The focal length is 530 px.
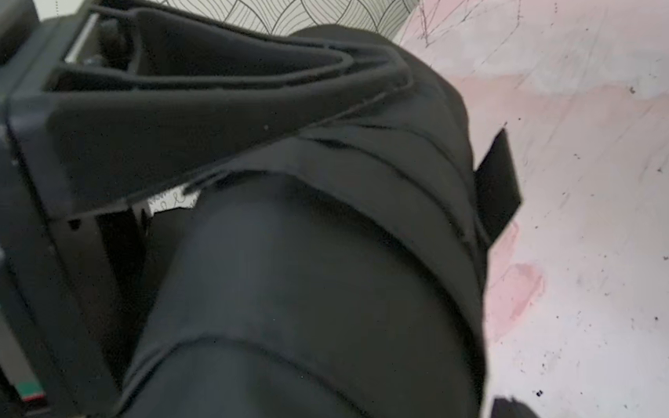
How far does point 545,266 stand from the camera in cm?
37.4

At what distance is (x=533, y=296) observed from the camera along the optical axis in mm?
371

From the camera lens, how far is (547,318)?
35.7 centimetres

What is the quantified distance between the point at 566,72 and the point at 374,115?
1.285 feet

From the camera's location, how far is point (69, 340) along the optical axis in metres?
0.100

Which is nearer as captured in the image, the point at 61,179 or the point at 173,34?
the point at 61,179

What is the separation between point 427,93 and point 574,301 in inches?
10.84

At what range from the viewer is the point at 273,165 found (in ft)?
0.315

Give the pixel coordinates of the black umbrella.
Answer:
(316, 325)

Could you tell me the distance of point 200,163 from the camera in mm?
96

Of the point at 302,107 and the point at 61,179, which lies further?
the point at 302,107

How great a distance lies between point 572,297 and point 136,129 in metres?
0.330

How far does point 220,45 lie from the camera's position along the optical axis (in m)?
0.123

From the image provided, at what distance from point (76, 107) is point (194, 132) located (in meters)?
0.020

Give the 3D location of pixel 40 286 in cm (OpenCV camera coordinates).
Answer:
(-5.2, 1.2, 9.3)

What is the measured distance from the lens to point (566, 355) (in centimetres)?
34.0

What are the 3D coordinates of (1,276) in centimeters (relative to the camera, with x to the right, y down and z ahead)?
(-5.8, 1.1, 9.0)
